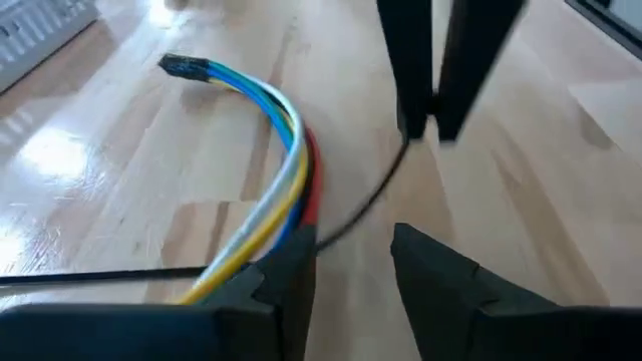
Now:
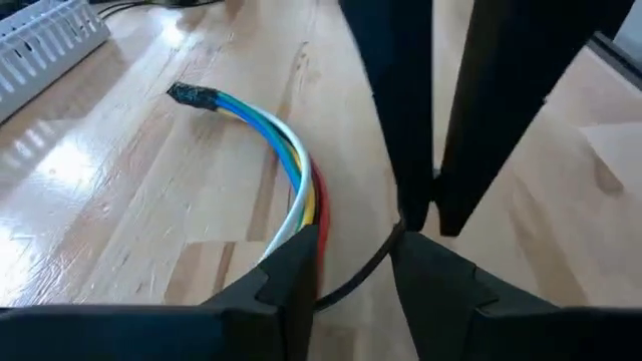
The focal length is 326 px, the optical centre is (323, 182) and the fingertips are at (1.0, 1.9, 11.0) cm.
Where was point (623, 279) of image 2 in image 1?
[613, 226]
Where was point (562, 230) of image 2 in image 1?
[550, 181]
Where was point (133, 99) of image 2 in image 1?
[124, 75]
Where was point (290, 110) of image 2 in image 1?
[282, 79]
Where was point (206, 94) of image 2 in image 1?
[197, 64]
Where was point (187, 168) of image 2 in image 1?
[180, 137]
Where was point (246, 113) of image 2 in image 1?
[238, 82]
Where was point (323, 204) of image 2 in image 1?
[316, 159]
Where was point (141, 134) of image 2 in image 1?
[133, 108]
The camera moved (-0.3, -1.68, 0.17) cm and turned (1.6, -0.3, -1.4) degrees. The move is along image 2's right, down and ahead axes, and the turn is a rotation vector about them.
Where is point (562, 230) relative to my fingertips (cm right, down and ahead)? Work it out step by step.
In image 1: (550, 181)
Lens distortion: small
Without the rotation = (550, 181) rotated by (-1.6, 0.3, 1.4) degrees = (553, 196)
Parallax in y = 196 - 230 = -34 px
Pixels from centre = 196 - 182 = 14 px
Depth = (focal length * move down - pixels from centre * move ahead) / parallax = (326 * (-1.68) - 14 * 0.17) / (-34) = (-547.68 - 2.38) / (-34) = -550.06 / (-34) = 16.2 cm
Right of the camera = (x - centre x) * depth / focal length = (562 - 323) * 16.2 / 326 = 11.9 cm
Down from the camera = (y - centre y) * depth / focal length = (230 - 182) * 16.2 / 326 = 2.4 cm
Offset = (right, down, depth) - fingertips = (11.9, 2.4, 16.2) - (1.0, 1.9, 11.0) = (10.9, 0.5, 5.2) cm
Is that point where the fingertips would close? no
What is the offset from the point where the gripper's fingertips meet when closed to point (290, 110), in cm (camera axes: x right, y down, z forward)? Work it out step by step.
In image 1: (282, 79)
Lens distortion: small
Without the rotation = (282, 79) rotated by (-1.6, 0.3, 1.4) degrees = (286, 88)
Parallax in y = 88 - 110 = -22 px
Pixels from centre = 88 - 182 = -94 px
Depth = (focal length * move down - pixels from centre * move ahead) / parallax = (326 * (-1.68) - (-94) * 0.17) / (-22) = (-547.68 - (-15.98)) / (-22) = -531.7 / (-22) = 24.2 cm
Right of the camera = (x - centre x) * depth / focal length = (290 - 323) * 24.2 / 326 = -2.4 cm
Down from the camera = (y - centre y) * depth / focal length = (110 - 182) * 24.2 / 326 = -5.3 cm
Offset = (right, down, depth) - fingertips = (-2.4, -5.3, 24.2) - (1.0, 1.9, 11.0) = (-3.4, -7.2, 13.2) cm
Is that point where the fingertips would close? no
